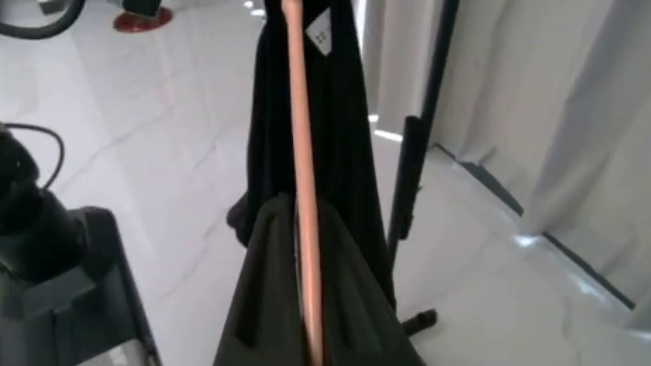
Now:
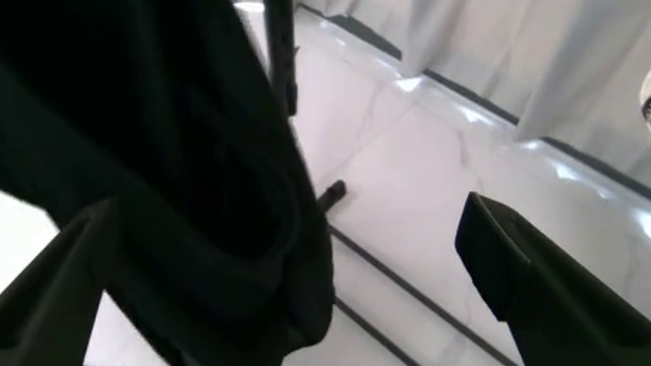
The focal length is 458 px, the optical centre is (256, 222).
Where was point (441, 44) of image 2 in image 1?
[565, 214]
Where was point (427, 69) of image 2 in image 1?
[546, 232]
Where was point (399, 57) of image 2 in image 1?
[520, 213]
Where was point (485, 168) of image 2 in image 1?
[587, 343]
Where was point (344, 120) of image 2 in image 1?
[452, 256]
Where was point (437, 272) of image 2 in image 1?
out of view
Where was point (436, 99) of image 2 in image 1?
[549, 261]
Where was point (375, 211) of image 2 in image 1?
[460, 350]
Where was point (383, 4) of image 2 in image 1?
[516, 164]
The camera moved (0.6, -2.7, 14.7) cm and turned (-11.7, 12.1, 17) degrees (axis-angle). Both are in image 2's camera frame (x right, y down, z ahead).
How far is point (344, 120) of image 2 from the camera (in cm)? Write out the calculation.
In image 1: (452, 256)
Lens distortion: small
Without the rotation = (452, 256) rotated by (11.7, -12.1, -17) degrees = (337, 121)
Shift in x = 337 - 344 = -7 px, too small to triangulate
Depth ≈ 140.6 cm
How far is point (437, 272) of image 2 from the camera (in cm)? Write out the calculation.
In image 1: out of view, so can't triangulate
Depth ≈ 113.4 cm
